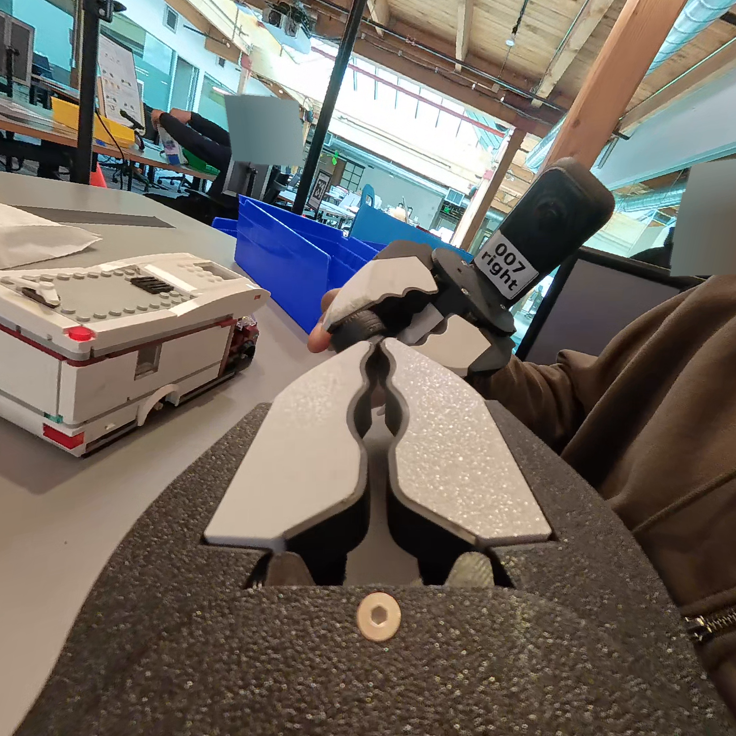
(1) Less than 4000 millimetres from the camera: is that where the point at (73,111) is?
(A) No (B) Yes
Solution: (B) Yes
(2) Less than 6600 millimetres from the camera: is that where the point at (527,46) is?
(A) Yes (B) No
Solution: (A) Yes
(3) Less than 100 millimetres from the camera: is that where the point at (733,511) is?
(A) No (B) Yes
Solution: (A) No
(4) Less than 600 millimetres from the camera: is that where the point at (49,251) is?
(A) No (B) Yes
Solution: (B) Yes
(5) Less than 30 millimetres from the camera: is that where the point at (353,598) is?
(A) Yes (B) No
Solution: (B) No
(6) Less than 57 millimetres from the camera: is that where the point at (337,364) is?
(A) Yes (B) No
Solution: (B) No
